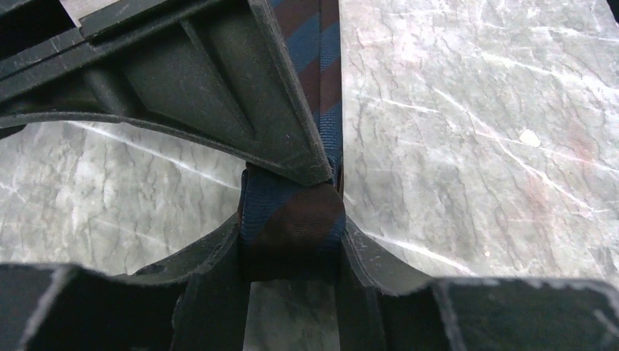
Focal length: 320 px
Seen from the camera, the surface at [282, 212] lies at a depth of 11.7 cm.
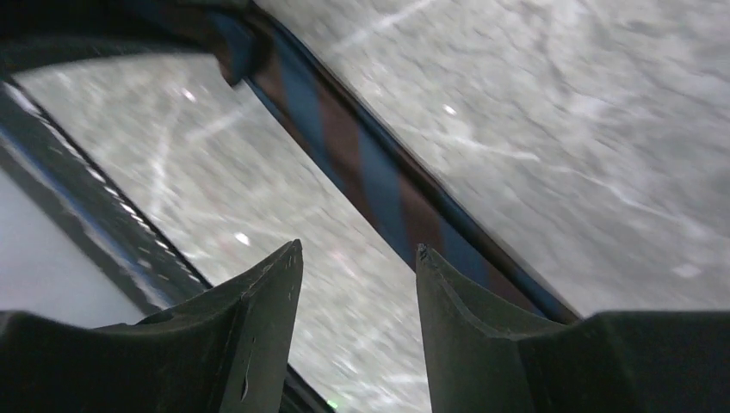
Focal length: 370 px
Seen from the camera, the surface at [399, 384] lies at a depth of 27.6 cm.
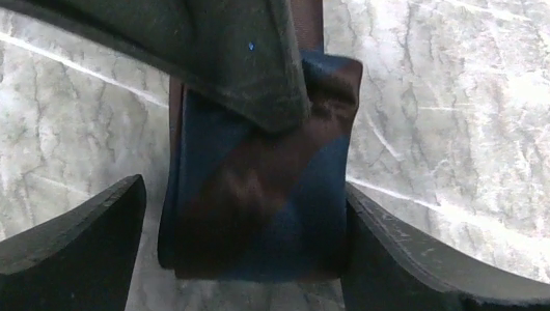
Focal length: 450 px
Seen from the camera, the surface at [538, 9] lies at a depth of 16.6 cm.
